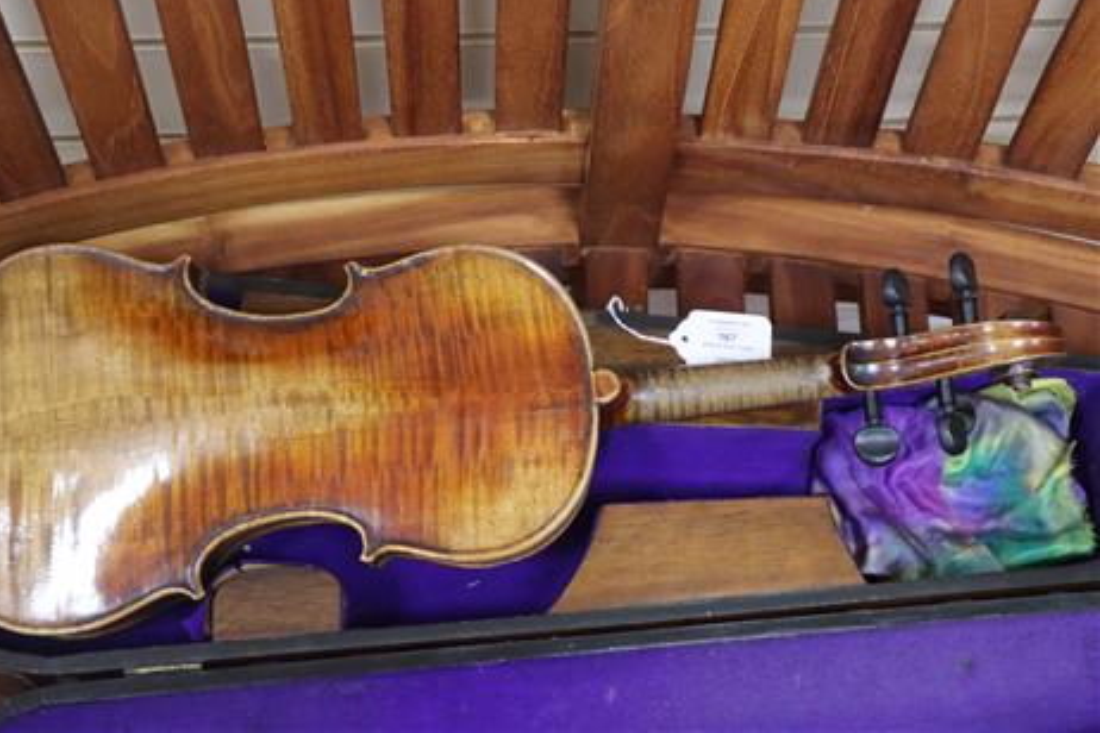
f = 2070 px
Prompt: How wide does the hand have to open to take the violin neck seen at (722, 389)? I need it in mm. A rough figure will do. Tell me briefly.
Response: The violin neck seen at (722, 389) has a width of 25mm.

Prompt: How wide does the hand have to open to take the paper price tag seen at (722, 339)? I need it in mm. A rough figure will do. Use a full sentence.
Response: The paper price tag seen at (722, 339) has a width of 28mm.

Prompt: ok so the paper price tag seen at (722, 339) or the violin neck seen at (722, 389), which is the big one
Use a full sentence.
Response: Physically, out of the violin neck seen at (722, 389) and the paper price tag seen at (722, 339), the larger is the violin neck.

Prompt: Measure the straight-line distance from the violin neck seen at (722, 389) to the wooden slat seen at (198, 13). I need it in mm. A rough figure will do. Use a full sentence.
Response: Between the violin neck seen at (722, 389) and the wooden slat seen at (198, 13), the distance is 341mm.

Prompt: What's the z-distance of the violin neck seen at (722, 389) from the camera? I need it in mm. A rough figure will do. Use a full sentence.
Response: The distance from the camera to the violin neck seen at (722, 389) is 1093mm.

